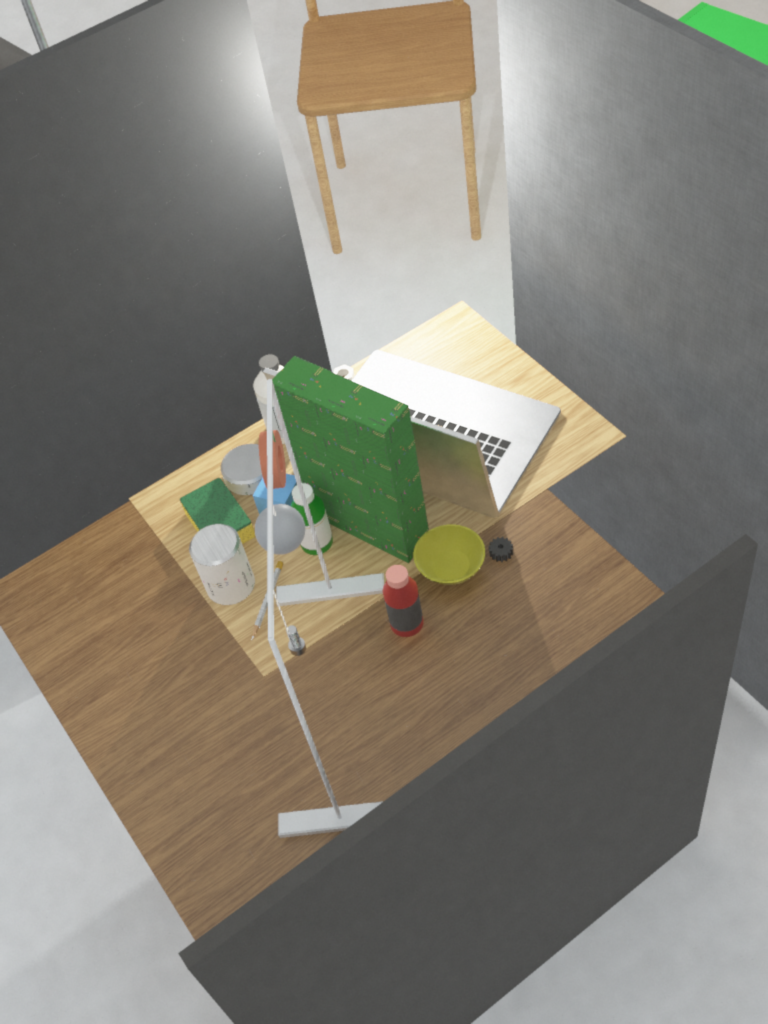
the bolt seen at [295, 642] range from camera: 1.31 m
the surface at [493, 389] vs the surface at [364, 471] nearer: the surface at [364, 471]
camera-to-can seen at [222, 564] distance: 1.67 m
